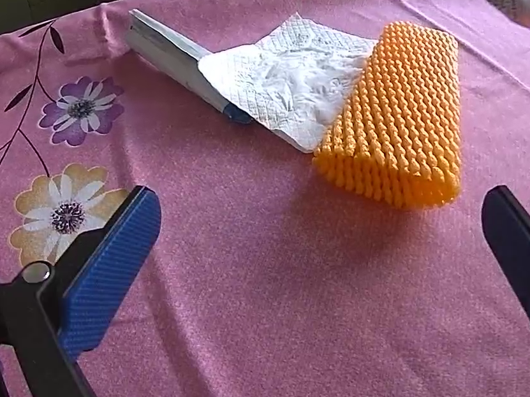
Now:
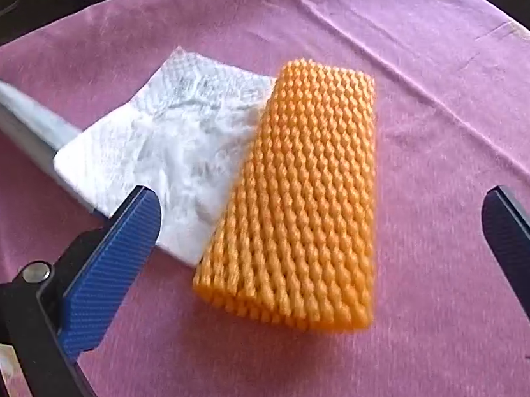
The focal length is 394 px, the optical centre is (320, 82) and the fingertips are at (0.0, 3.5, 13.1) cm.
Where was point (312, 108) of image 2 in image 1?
[411, 53]
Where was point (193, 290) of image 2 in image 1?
[312, 164]
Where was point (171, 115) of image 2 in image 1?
[292, 54]
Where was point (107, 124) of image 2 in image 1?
[239, 53]
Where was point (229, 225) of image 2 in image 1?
[346, 116]
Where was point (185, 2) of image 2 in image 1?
out of view
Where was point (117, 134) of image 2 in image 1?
[247, 60]
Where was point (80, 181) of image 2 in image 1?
[217, 84]
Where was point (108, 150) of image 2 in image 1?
[240, 69]
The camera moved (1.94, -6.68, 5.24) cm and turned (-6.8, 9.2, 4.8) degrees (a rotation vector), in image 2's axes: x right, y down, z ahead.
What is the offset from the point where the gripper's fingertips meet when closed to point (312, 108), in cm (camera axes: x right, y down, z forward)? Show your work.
In image 1: (411, 53)
Lens distortion: small
Without the rotation = (411, 53) rotated by (6.8, -9.2, -4.8) degrees = (343, 2)
Parallax in y = 2 - 108 = -106 px
Pixels from centre = 2 - 82 = -80 px
Depth = (focal length · move down - pixels from centre · move ahead) / parallax = (394 · (-6.68) - (-80) · 5.24) / (-106) = (-2631.92 - (-419.2)) / (-106) = -2212.72 / (-106) = 20.9 cm
Right of the camera = (x - centre x) · depth / focal length = (312 - 320) · 20.9 / 394 = -0.4 cm
Down from the camera = (y - centre y) · depth / focal length = (108 - 82) · 20.9 / 394 = 1.4 cm
Offset = (right, down, depth) - fingertips = (-0.4, 1.4, 20.9) - (0.0, 3.5, 13.1) = (-0.4, -2.1, 7.8) cm
Between the fingers? no
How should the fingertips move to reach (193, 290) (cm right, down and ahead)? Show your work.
In image 1: (312, 164)
Lens distortion: too large to triangulate
Depth by eye ≈ 13.7 cm
Right of the camera ≈ -5.1 cm
Down from the camera ≈ 8.4 cm
Offset = (right, down, depth) - fingertips = (-5.1, 8.4, 13.7) - (0.0, 3.5, 13.1) = (-5.1, 4.9, 0.6) cm
Between the fingers? no
